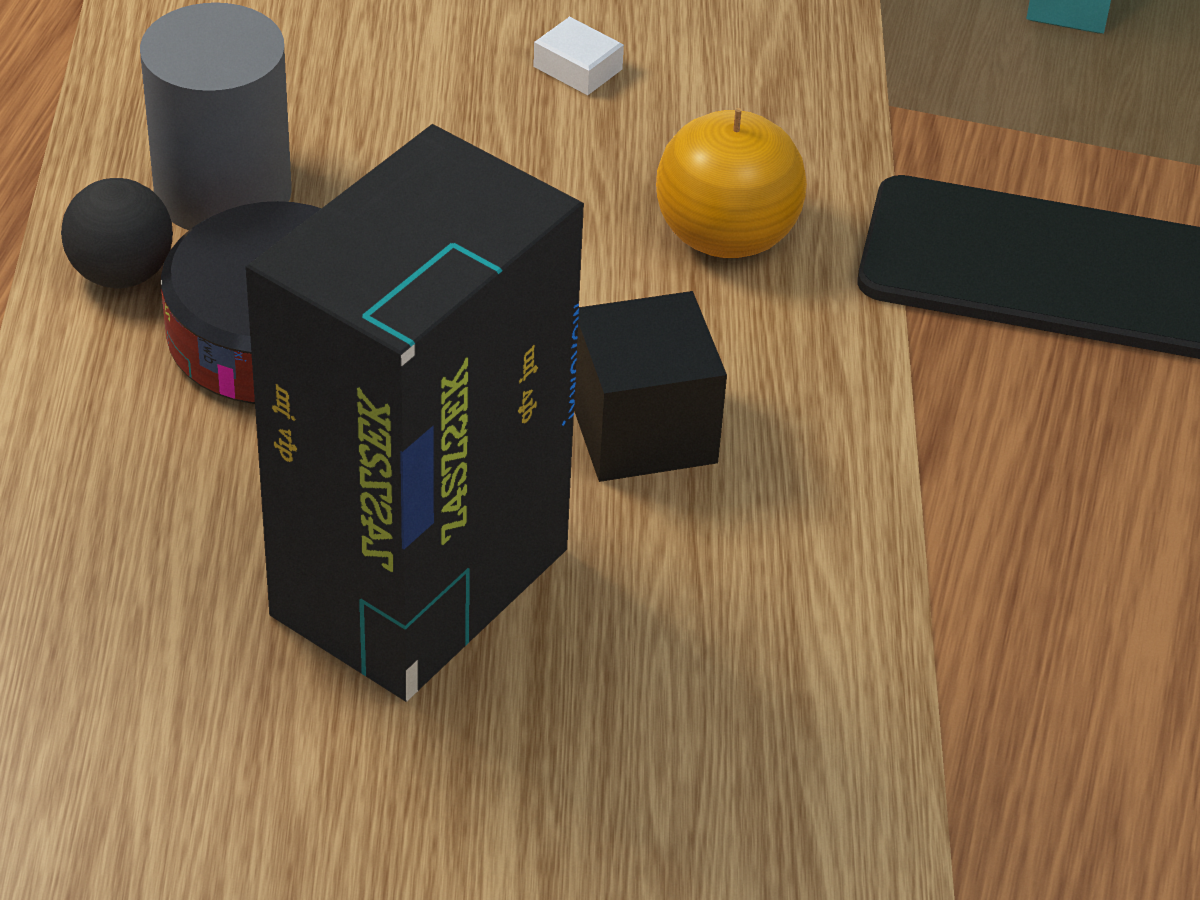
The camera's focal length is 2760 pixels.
What is the depth value of the cylinder @ (216, 110)? Answer: 106.4cm
Range to the box @ (416, 405)? Answer: 85.0cm
If you measured straight from the cylinder @ (216, 110) to the box @ (416, 405) with a ruler, what would you get? Answer: 26.0cm
From where the camera stands, is the block @ (648, 386) or pixel (445, 379) closer? Answer: pixel (445, 379)
